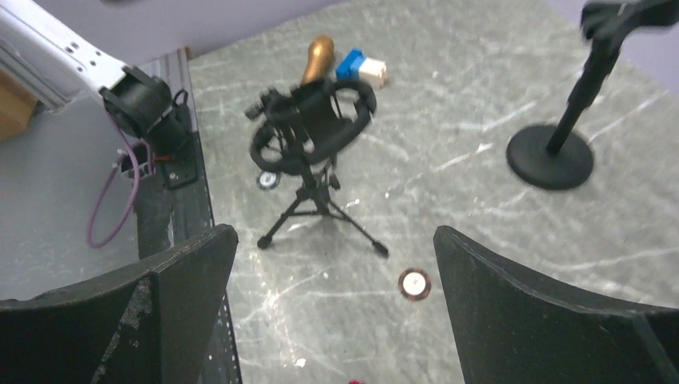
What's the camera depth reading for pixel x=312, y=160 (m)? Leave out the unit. 0.212
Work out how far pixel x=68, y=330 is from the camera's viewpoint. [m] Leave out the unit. 0.061
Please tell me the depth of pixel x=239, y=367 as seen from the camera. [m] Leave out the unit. 0.414
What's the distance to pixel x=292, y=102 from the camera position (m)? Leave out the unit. 0.232
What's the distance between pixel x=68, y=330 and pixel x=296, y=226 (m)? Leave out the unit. 0.441
